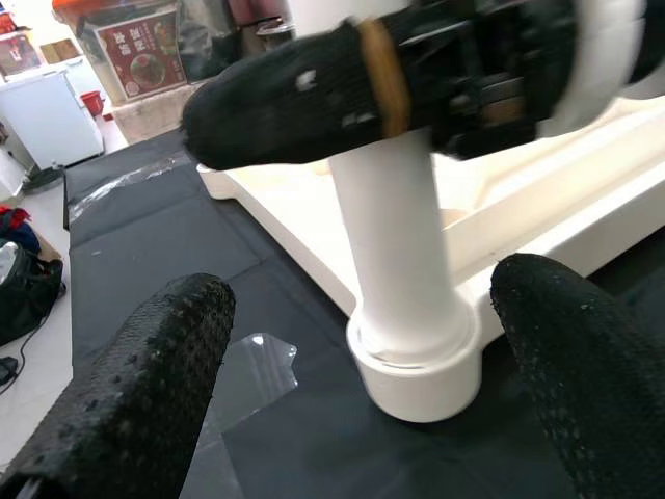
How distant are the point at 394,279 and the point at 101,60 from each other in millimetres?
1170

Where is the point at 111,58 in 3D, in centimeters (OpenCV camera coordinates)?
(-56.4, -46.5, 104.1)

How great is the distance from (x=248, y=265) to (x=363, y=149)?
22.9cm

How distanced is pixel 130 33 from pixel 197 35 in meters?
0.161

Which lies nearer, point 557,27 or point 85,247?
point 557,27

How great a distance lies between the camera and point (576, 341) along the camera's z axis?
0.230 feet

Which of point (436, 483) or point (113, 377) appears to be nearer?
point (113, 377)

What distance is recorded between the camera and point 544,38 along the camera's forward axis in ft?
0.324

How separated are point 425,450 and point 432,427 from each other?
0.46 inches

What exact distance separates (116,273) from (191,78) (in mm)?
900

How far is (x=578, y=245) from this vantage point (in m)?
0.206

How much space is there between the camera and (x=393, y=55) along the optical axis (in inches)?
4.01

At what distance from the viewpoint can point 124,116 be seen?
1.080m

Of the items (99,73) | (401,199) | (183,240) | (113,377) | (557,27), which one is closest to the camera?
(113,377)

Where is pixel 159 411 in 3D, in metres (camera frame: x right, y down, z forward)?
(-0.027, 0.025, 0.063)

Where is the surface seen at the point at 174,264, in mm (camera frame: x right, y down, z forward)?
(-143, 17, 366)

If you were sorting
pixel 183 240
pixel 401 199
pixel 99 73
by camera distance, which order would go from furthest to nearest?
1. pixel 99 73
2. pixel 183 240
3. pixel 401 199

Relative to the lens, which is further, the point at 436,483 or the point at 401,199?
the point at 436,483

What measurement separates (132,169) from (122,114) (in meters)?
0.580

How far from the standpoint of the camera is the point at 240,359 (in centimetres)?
25.7

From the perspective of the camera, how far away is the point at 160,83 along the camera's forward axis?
1.106 metres

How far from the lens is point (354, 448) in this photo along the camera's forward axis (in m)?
0.193

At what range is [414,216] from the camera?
0.477 feet
